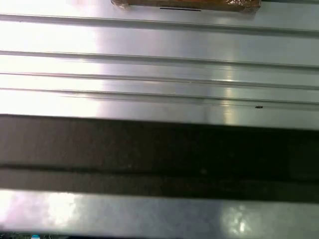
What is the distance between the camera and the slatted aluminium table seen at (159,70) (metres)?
~0.216 metres

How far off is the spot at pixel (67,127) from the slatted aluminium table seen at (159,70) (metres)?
~0.119 metres

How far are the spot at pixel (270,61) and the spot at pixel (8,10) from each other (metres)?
~0.288 metres

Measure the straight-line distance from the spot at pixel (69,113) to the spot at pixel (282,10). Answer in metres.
~0.259 metres

